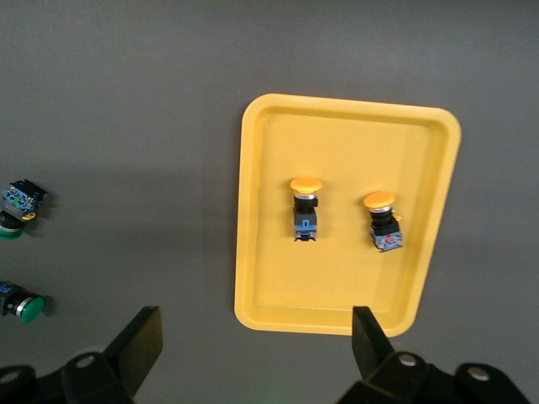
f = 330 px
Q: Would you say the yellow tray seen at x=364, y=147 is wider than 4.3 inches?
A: Yes
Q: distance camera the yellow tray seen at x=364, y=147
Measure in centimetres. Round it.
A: Depth: 43 centimetres.
